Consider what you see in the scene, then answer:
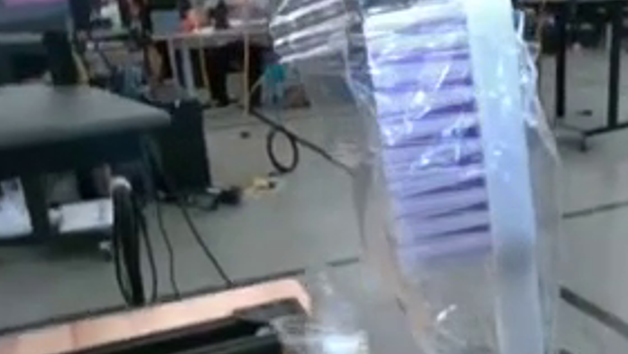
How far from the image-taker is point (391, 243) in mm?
89

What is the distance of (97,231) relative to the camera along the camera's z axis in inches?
138.98

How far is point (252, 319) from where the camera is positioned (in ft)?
2.24

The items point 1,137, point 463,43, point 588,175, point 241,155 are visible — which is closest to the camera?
point 463,43

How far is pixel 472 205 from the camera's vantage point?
0.08m

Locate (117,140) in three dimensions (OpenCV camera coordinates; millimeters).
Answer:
(-261, -47, 1070)

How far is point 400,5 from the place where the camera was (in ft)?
0.28

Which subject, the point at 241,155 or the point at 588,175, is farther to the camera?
the point at 241,155

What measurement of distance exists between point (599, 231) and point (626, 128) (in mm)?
1839

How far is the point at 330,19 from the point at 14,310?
122.78 inches

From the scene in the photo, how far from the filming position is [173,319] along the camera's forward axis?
729 mm

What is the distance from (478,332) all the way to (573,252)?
3200mm

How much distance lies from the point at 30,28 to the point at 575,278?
236.3 cm

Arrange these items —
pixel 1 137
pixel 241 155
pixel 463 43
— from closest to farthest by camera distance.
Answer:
1. pixel 463 43
2. pixel 1 137
3. pixel 241 155

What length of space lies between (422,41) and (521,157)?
0.057 feet

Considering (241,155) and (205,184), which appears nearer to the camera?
(205,184)

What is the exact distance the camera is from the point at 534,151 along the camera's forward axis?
82 millimetres

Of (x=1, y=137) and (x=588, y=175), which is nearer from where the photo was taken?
(x=1, y=137)

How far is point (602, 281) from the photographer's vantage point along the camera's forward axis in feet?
9.01

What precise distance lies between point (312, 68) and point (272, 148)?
5043mm

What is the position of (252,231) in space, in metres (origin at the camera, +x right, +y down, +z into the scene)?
(-0.287, 0.277, 3.682)

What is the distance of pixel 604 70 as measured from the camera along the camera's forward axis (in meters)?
5.39

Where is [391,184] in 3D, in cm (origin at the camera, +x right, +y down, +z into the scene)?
(0.9, 0.1, 8.7)
